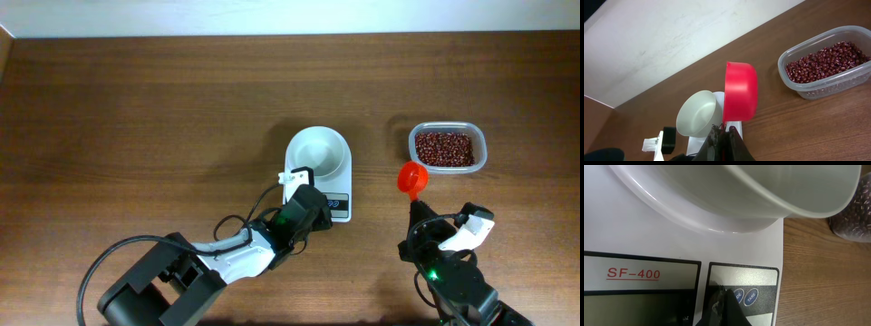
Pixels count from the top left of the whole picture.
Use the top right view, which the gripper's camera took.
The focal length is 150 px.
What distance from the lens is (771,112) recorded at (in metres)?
0.34

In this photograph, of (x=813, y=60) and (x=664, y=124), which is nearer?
(x=813, y=60)

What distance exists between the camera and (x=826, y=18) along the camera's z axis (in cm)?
43.0

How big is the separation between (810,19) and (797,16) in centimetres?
5.8

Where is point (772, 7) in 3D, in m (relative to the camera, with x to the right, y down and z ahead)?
(0.181, -0.282, 0.560)

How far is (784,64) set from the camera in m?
0.33

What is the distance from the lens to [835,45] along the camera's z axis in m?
0.30

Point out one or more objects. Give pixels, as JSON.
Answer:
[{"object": "scoop", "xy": [740, 91]}, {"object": "clear tub", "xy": [835, 85]}]

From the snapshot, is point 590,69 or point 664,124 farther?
point 590,69

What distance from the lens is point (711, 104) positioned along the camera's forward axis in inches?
15.60

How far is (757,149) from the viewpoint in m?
0.30

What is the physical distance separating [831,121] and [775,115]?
10.4cm

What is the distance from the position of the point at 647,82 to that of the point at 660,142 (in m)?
0.64

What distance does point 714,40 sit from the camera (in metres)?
0.65

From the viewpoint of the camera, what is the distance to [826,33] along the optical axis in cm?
29.8

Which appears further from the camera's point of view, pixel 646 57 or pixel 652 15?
pixel 646 57

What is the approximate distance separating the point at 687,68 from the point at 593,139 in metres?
0.67

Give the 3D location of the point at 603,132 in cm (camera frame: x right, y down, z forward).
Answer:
(-67.0, 28.8, 78.9)
